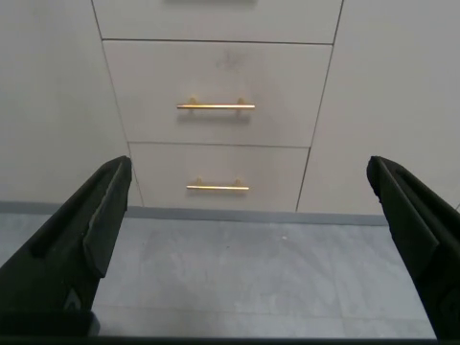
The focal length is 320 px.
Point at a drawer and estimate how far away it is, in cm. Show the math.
Pixel: (165, 72)
Edge pixels: (115, 89), (320, 96)
Apparent size = √((320 - 115)² + (96 - 89)²) = 205 px
Real size ≈ 39.6 cm
Depth = focal length · real size / apparent size = 320 · 39.6 / 205 = 61.8 cm
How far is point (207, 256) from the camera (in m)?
0.859
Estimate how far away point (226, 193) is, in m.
0.798
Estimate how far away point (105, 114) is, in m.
0.652
